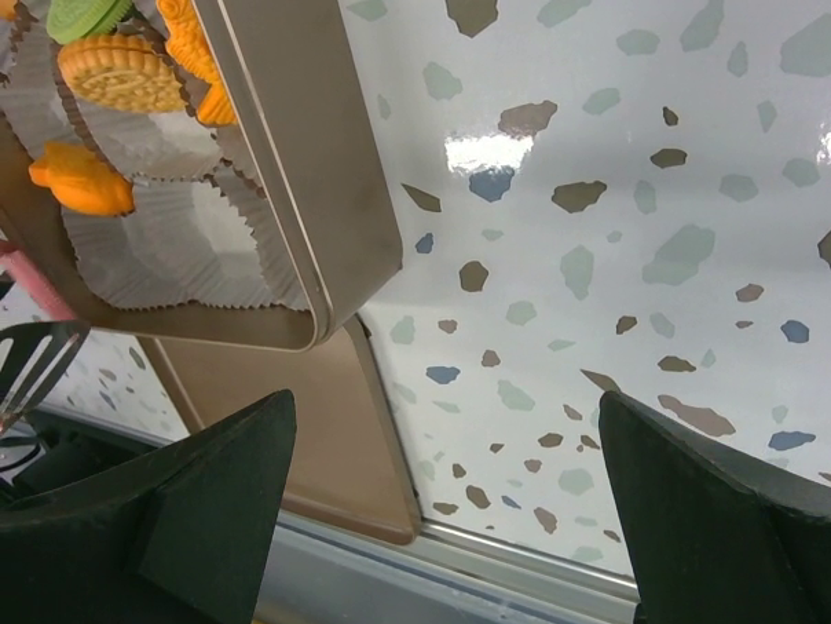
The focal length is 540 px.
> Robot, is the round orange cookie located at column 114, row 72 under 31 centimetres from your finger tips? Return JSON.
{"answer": true}
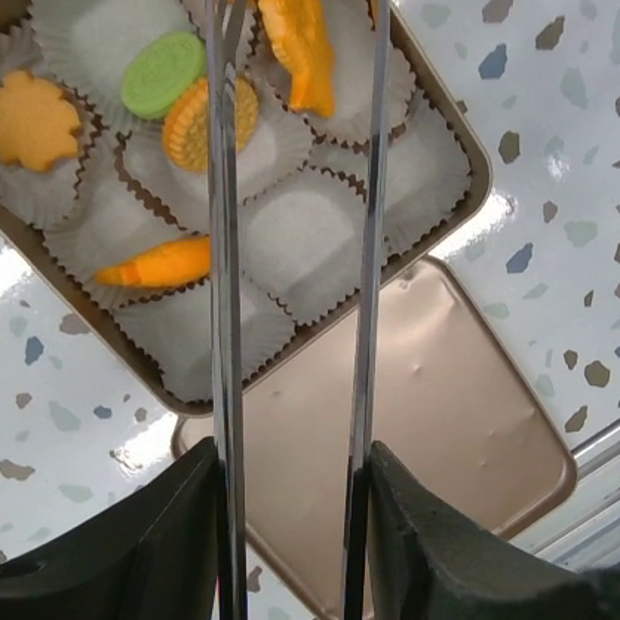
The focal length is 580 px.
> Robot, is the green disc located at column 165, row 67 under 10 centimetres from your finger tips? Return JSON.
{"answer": false}
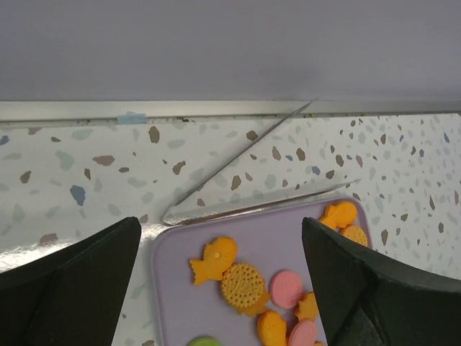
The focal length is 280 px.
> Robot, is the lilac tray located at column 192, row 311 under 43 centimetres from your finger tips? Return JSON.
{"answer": true}
